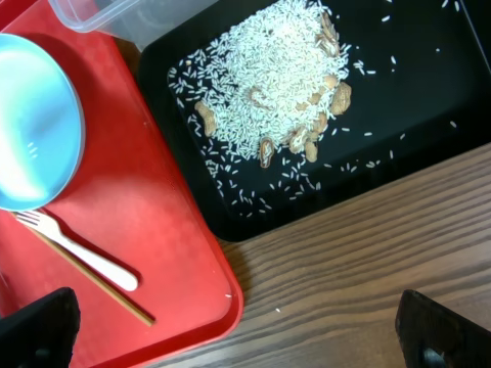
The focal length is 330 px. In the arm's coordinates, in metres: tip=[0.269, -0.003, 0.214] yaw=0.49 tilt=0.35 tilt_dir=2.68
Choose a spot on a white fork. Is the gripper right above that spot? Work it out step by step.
White fork: pixel (34, 219)
Going straight down, the gripper lands at: (286, 186)
Gap right in the image ≈ -0.285 m
Gap up in the image ≈ -0.050 m
Image right, in the arm's axes = (cos(yaw), sin(yaw)) = (cos(0.49), sin(0.49)) = (0.882, 0.471)
Image up, in the arm's axes = (-sin(yaw), cos(yaw)) = (-0.471, 0.882)
Move = gap right × image right + gap up × image up = -0.285 × (0.882, 0.471) + (-0.050) × (-0.471, 0.882) = (-0.228, -0.178) m
Target = tip + move = (0.269, -0.003) + (-0.228, -0.178) = (0.041, -0.181) m
Length of the move = √((-0.228)² + (-0.178)²) = 0.289 m
Lined up (within 0.02 m)? 0.289 ≥ 0.02, so no
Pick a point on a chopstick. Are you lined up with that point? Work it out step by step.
Chopstick: pixel (63, 254)
Going straight down, the gripper lands at: (286, 186)
Gap right in the image ≈ -0.249 m
Gap up in the image ≈ -0.088 m
Image right, in the arm's axes = (cos(yaw), sin(yaw)) = (cos(0.49), sin(0.49)) = (0.882, 0.471)
Image up, in the arm's axes = (-sin(yaw), cos(yaw)) = (-0.471, 0.882)
Move = gap right × image right + gap up × image up = -0.249 × (0.882, 0.471) + (-0.088) × (-0.471, 0.882) = (-0.178, -0.195) m
Target = tip + move = (0.269, -0.003) + (-0.178, -0.195) = (0.091, -0.198) m
Length of the move = √((-0.178)² + (-0.195)²) = 0.264 m
Lined up (within 0.02 m)? 0.264 ≥ 0.02, so no
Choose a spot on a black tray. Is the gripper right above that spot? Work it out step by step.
Black tray: pixel (476, 85)
Going straight down, the gripper lands at: (286, 186)
Gap right in the image ≈ 0.148 m
Gap up in the image ≈ 0.089 m
Image right, in the arm's axes = (cos(yaw), sin(yaw)) = (cos(0.49), sin(0.49)) = (0.882, 0.471)
Image up, in the arm's axes = (-sin(yaw), cos(yaw)) = (-0.471, 0.882)
Move = gap right × image right + gap up × image up = 0.148 × (0.882, 0.471) + 0.089 × (-0.471, 0.882) = (0.089, 0.148) m
Target = tip + move = (0.269, -0.003) + (0.089, 0.148) = (0.358, 0.145) m
Length of the move = √(0.089² + 0.148²) = 0.173 m
Lined up (within 0.02 m)? 0.173 ≥ 0.02, so no
